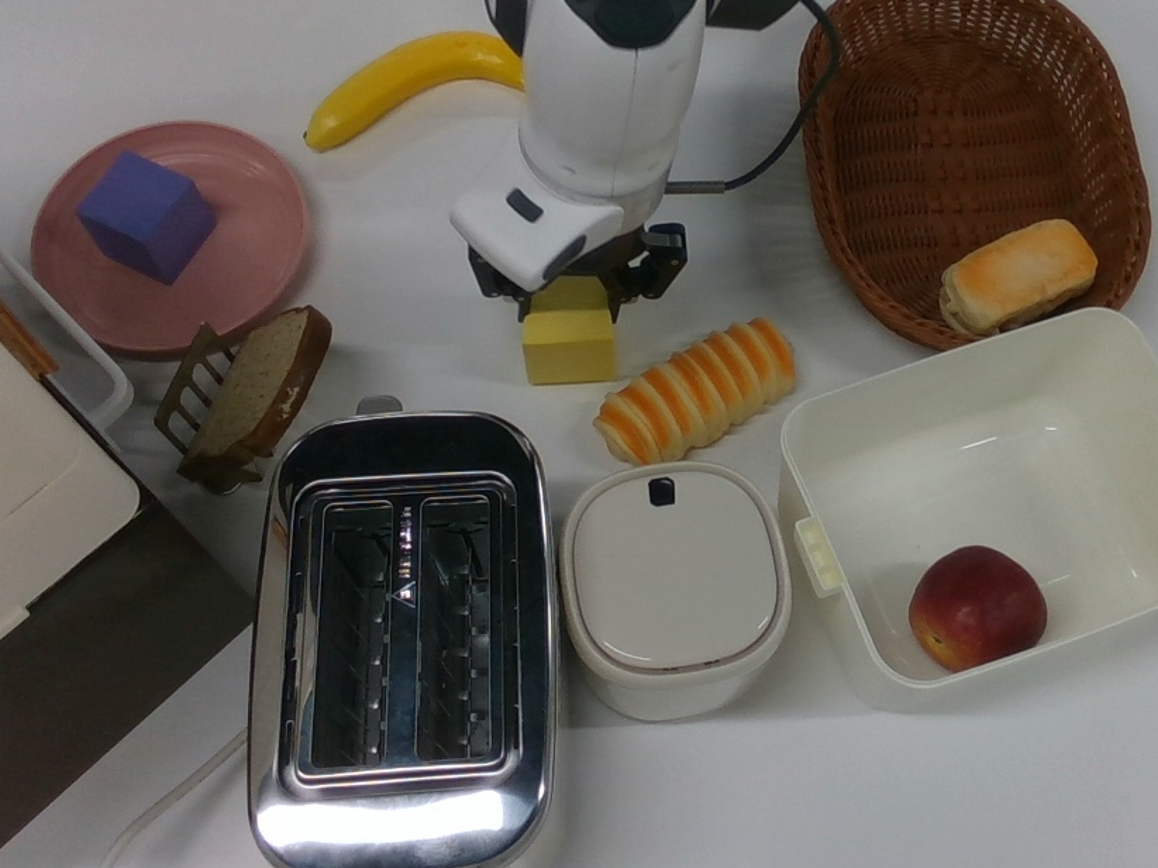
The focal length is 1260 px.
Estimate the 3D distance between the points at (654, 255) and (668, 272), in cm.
1.5
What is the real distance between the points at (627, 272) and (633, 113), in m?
0.26
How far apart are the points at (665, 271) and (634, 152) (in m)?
0.19
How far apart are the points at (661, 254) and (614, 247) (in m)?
0.08
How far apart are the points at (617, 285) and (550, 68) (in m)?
0.25
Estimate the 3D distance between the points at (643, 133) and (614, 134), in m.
0.01
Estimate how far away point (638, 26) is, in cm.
56.2
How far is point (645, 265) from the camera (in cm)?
85.2
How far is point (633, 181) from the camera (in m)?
0.66
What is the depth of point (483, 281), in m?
0.81
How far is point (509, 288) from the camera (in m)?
0.84
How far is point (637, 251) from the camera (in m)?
0.79
